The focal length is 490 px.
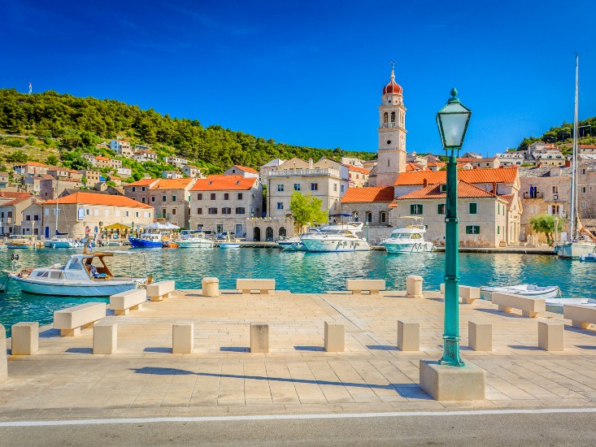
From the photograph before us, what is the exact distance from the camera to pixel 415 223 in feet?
213

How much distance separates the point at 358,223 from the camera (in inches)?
2834

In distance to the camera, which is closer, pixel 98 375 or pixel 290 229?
pixel 98 375

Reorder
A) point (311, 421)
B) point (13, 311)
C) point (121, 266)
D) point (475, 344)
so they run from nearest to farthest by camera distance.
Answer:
point (311, 421) → point (475, 344) → point (13, 311) → point (121, 266)

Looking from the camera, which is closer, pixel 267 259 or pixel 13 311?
pixel 13 311

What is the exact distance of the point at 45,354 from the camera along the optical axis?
9698 mm

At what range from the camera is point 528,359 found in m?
9.57

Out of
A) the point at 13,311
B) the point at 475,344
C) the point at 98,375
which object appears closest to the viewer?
the point at 98,375

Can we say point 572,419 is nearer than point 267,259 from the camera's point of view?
Yes

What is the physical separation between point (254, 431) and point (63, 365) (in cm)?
477

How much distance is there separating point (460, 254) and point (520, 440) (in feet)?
168

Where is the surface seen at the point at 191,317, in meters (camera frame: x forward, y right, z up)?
(13.98, -3.07, -2.71)

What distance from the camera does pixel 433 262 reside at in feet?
156

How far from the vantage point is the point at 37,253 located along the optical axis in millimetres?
60585

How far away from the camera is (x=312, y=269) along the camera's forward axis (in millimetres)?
40036

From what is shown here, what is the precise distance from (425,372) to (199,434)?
352 centimetres

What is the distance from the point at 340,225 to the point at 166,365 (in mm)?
56387

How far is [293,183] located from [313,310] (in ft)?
211

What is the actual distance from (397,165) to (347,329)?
69.3 metres

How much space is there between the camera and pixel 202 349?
10140mm

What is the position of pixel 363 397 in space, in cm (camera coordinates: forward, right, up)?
(721, 97, -258)

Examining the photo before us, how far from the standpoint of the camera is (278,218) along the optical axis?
3053 inches

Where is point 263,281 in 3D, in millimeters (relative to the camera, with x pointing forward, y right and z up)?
(19151, -1347, -2297)
